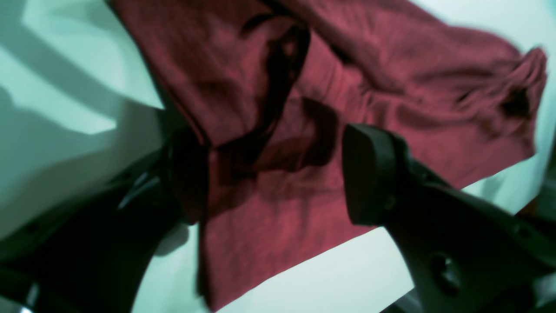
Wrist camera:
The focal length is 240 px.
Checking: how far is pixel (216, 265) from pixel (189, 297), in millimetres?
Roughly 31 mm in a straight line.

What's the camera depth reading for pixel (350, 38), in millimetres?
That's 136 mm.

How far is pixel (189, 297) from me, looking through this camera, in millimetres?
Close to 131 mm.

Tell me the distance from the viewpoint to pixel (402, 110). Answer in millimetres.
170 mm from the camera.

